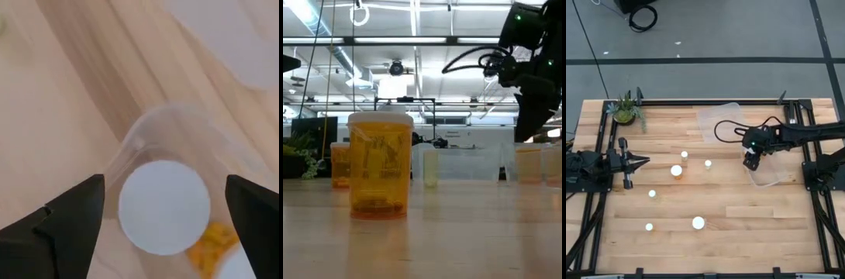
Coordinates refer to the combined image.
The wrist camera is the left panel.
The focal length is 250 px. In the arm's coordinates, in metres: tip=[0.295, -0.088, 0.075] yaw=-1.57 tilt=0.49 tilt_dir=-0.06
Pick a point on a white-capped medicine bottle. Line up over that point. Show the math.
White-capped medicine bottle: pixel (164, 207)
Going straight down, the gripper lands at: (167, 182)
Error right in the image ≈ -0.002 m
Error up in the image ≈ -0.012 m
Image right, in the arm's axes = (cos(yaw), sin(yaw)) = (cos(-1.57), sin(-1.57)) = (0.001, -1.000)
Image up, in the arm's axes = (-sin(yaw), cos(yaw)) = (1.000, 0.001)
Move = error right · image right + error up · image up = -0.002 · (0.001, -1.000) + (-0.012) · (1.000, 0.001) = (-0.012, 0.002) m
Goal = tip + move = (0.295, -0.088) + (-0.012, 0.002) = (0.283, -0.086) m
Distance to move = √((-0.012)² + 0.002²) = 0.012 m
Lined up before moving (within 0.02 m)? 0.012 < 0.02, so yes
